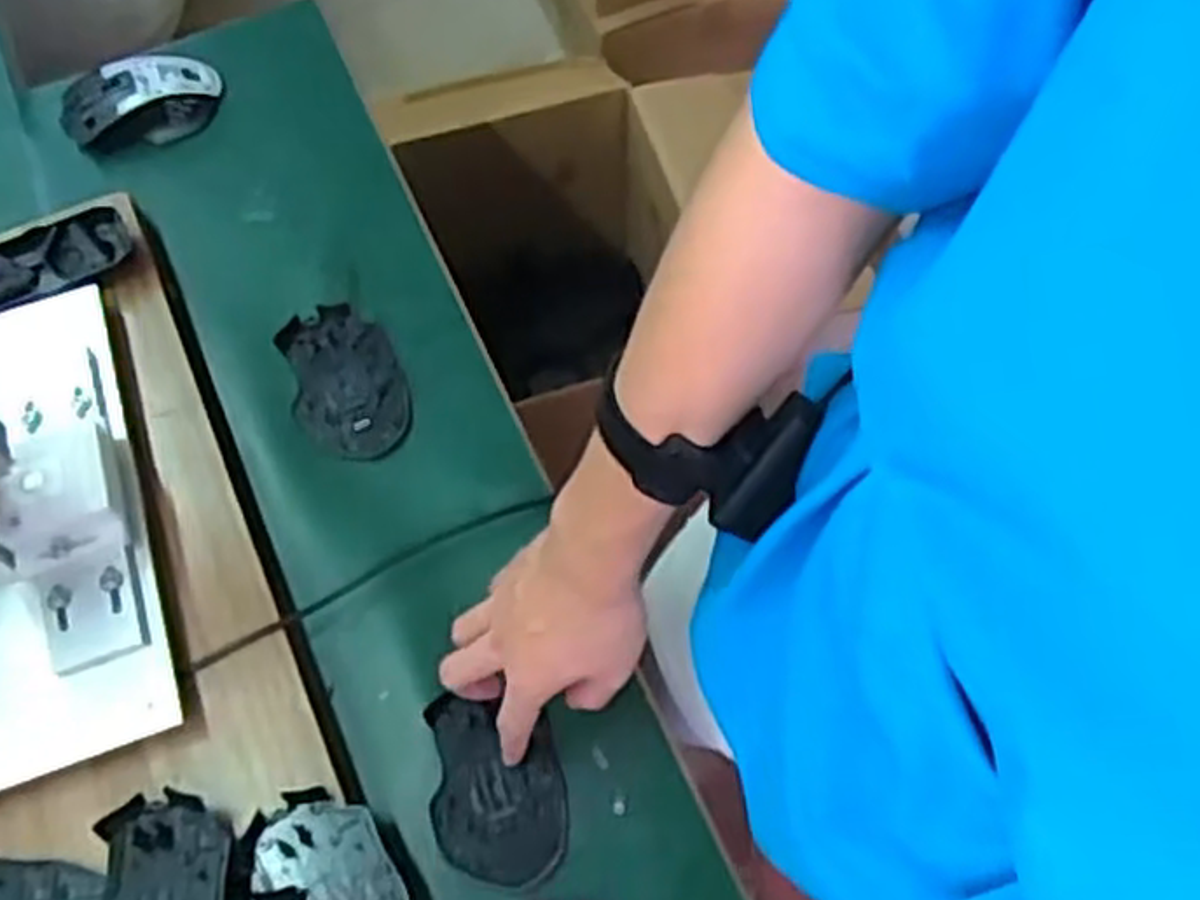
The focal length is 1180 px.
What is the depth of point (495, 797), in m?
0.677
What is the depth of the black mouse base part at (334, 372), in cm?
79.5
